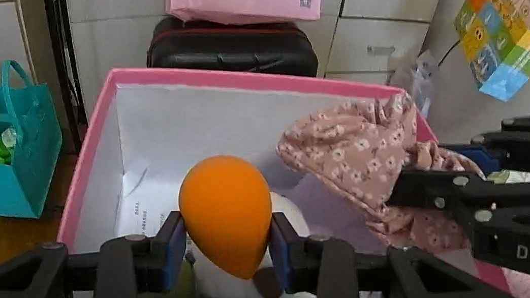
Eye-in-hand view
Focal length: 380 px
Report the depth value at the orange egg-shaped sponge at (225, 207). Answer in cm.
The orange egg-shaped sponge at (225, 207) sits about 13.6 cm away.
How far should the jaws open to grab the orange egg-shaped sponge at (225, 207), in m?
I'd estimate 0.035 m.
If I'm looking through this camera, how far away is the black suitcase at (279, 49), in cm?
About 77.0 cm.
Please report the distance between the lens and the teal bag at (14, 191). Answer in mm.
Roughly 715 mm.
